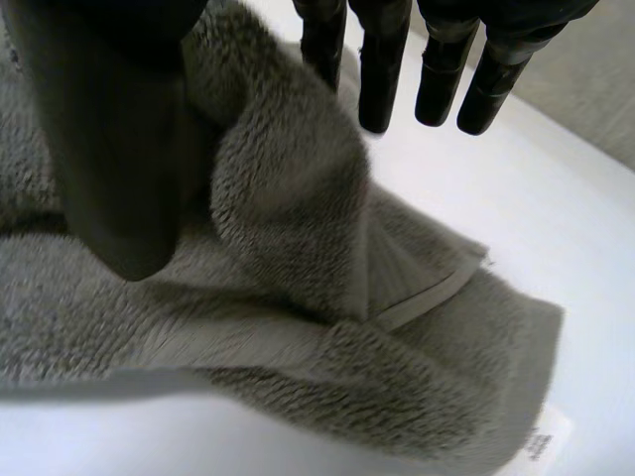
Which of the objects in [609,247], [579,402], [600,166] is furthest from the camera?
[600,166]

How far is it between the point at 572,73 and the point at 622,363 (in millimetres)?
488

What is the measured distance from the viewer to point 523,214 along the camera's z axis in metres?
0.324

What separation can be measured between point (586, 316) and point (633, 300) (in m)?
0.058

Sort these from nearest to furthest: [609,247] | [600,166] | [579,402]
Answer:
[579,402], [609,247], [600,166]

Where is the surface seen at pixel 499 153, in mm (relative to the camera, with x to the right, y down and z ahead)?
(191, -84, 401)

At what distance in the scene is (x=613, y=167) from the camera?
0.496m

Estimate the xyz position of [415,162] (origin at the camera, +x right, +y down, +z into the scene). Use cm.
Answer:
(8.7, -6.3, 33.6)

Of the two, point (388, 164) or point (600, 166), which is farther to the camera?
point (600, 166)

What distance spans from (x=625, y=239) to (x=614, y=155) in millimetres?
251

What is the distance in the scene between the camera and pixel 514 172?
37.9cm

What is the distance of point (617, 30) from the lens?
510 mm

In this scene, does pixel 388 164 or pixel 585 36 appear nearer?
pixel 388 164

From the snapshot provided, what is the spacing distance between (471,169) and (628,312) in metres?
0.162

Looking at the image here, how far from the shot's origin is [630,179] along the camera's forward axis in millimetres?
474

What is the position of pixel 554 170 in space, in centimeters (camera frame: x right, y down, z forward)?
(25.9, -7.0, 41.8)

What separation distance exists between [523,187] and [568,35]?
362 mm

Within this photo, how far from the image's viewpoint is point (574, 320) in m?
0.247

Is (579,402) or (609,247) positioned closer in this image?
(579,402)

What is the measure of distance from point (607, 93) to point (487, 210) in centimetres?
37.9

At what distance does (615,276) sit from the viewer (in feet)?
0.970

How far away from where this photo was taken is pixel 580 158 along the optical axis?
0.480 meters

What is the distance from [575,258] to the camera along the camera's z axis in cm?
29.9
